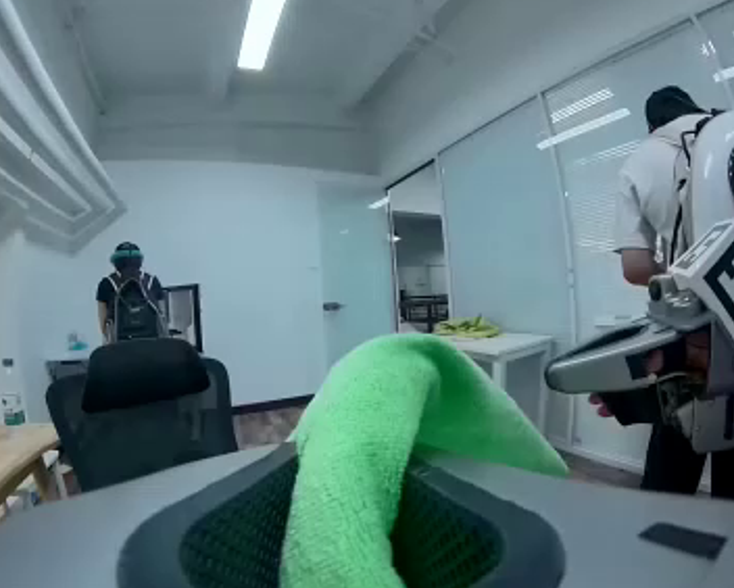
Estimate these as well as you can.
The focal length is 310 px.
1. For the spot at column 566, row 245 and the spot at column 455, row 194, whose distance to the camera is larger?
spot at column 455, row 194
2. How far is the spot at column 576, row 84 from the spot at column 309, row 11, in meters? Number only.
2.18
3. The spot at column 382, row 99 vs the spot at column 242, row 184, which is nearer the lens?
spot at column 242, row 184
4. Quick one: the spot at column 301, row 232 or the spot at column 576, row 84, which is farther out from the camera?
spot at column 301, row 232
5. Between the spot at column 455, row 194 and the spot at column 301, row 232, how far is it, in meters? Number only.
1.60
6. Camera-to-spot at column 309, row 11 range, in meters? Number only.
2.13
